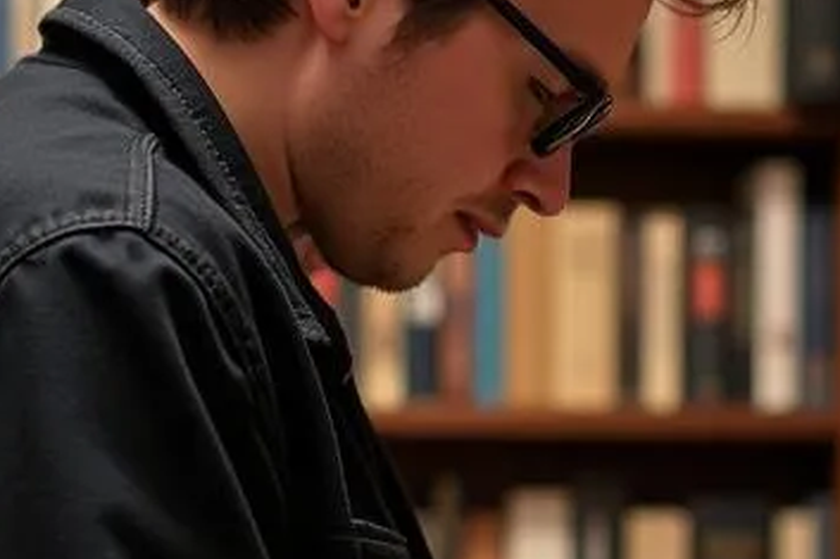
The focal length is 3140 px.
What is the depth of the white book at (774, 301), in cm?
355.3
